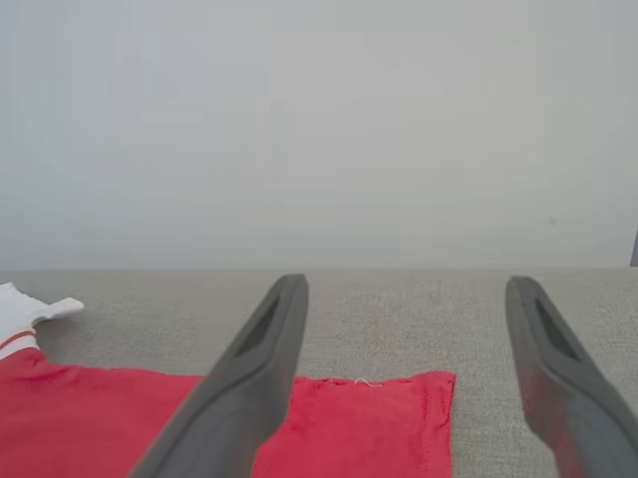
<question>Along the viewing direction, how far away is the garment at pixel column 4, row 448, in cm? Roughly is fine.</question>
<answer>About 32 centimeters</answer>
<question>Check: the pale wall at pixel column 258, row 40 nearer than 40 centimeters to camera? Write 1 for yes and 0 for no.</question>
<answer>0</answer>
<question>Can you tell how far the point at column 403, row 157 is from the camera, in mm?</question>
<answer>About 525 millimeters</answer>
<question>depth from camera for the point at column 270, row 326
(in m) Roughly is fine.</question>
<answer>About 0.09 meters</answer>
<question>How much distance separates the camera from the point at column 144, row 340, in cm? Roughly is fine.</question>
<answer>About 38 centimeters</answer>
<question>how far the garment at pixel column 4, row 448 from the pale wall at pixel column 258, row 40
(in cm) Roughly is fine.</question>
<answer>About 38 centimeters</answer>
